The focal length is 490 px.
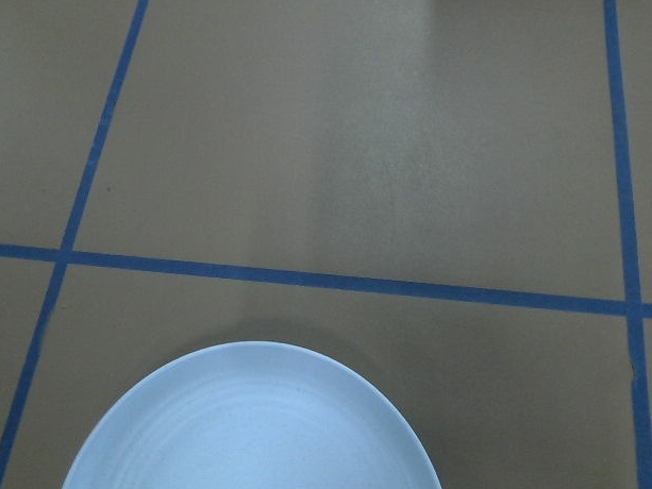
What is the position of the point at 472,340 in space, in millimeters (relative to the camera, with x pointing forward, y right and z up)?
(324, 96, -63)

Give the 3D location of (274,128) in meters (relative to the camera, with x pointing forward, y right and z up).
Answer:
(0.383, -0.040, 0.091)

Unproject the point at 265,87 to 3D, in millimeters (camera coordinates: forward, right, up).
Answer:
(395, -49, 126)

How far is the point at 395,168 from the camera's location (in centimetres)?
36.4

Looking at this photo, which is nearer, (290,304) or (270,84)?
(290,304)

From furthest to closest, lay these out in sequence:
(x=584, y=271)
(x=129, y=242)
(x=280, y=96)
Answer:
(x=280, y=96)
(x=129, y=242)
(x=584, y=271)

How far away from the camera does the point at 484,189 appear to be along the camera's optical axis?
353 mm

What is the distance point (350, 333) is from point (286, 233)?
0.085m

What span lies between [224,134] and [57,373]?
0.209 metres

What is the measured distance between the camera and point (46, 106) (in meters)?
0.407

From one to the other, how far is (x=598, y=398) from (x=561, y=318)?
52 mm

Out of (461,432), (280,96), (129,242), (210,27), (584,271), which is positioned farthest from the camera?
(210,27)

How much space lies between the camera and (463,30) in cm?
39.8

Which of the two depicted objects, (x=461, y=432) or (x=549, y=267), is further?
(x=549, y=267)

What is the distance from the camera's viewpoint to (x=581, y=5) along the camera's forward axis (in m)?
0.397

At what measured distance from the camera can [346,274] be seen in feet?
1.125

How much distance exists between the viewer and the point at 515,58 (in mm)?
385

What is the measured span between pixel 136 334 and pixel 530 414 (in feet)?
0.866

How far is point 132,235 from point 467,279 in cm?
24.3

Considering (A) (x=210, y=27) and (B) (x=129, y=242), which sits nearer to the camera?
(B) (x=129, y=242)

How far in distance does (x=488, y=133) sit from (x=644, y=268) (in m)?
0.139

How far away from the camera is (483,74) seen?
0.383 meters

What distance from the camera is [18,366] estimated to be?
0.340m
